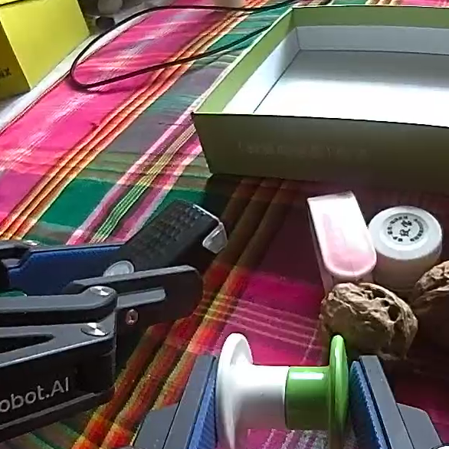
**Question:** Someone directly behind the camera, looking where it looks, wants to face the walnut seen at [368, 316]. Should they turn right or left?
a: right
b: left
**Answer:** a

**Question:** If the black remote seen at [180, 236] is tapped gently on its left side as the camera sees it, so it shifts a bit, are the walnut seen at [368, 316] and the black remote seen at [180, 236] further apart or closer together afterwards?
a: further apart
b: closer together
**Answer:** b

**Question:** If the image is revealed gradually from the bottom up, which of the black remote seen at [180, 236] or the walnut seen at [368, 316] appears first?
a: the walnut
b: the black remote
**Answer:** a

